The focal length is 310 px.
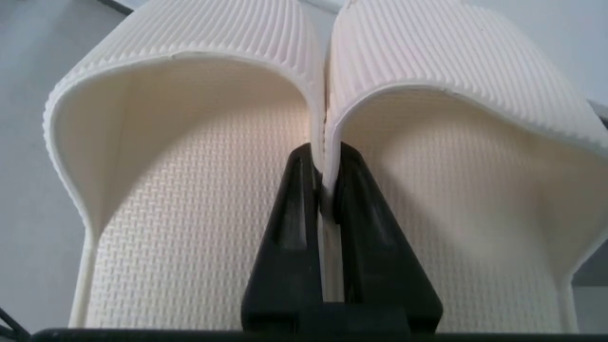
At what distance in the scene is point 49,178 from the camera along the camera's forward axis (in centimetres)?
120.7
